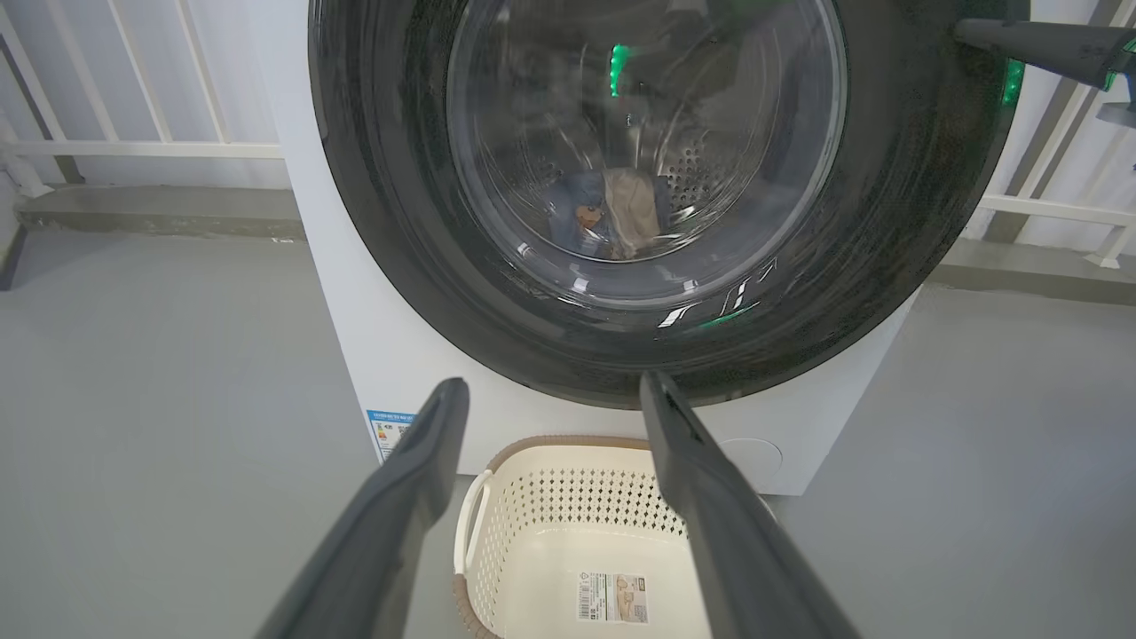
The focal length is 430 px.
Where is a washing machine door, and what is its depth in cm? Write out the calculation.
Location: (887, 223)
Endpoints: (344, 205), (975, 205)
Apparent span = 975 − 344 = 631 px
Physical span ≈ 46.1 cm
Distance = focal length × physical span / apparent span = 430 × 46.1 / 631 = 31.4 cm
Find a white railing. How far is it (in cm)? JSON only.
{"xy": [134, 145], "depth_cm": 99.5}
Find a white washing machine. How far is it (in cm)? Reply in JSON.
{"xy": [376, 332], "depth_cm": 43.7}
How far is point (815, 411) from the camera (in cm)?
46.0
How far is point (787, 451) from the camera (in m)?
0.50
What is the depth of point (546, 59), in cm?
31.6
